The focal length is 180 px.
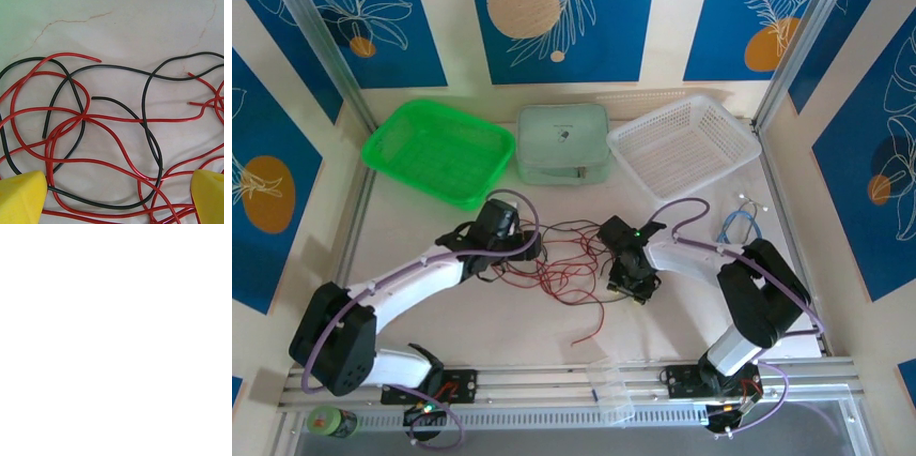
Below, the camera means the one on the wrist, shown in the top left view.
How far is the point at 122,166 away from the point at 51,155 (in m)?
0.068

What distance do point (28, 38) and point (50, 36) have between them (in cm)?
2.2

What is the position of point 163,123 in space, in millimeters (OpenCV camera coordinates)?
(56, 13, 199)

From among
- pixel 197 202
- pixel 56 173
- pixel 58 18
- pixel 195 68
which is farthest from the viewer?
pixel 195 68

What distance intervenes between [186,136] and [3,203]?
183 mm

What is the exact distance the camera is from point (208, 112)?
0.699ft

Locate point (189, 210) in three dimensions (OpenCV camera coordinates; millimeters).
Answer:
(80, 101, 185)

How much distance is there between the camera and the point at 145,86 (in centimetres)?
19.0

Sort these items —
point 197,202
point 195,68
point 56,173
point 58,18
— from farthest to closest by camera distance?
point 195,68 → point 58,18 → point 56,173 → point 197,202

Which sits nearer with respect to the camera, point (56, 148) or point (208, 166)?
point (56, 148)

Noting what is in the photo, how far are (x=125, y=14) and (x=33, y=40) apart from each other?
10.7 centimetres

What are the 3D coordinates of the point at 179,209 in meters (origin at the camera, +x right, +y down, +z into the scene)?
(0.069, 0.100, 0.186)

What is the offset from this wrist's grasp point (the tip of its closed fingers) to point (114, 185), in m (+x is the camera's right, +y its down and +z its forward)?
(-0.001, 0.037, 0.084)

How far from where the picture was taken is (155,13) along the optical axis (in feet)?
0.726

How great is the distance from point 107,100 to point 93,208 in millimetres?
104

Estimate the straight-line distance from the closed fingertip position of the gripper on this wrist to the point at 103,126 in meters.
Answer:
0.088

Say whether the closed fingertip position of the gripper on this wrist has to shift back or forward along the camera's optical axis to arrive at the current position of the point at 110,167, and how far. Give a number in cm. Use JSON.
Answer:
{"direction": "forward", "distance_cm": 8.6}

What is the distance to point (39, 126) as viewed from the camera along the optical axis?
0.569ft

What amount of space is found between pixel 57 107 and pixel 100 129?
47 mm

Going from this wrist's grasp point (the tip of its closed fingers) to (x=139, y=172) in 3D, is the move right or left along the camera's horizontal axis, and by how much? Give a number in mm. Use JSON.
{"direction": "right", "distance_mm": 24}

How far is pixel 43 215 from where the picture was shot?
0.162 m

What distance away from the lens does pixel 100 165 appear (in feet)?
0.586

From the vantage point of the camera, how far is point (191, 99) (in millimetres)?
211

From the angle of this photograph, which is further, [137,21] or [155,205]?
[137,21]

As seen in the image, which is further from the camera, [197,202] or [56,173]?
[56,173]

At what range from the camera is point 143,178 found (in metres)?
0.173

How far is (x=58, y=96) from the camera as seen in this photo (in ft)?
0.597
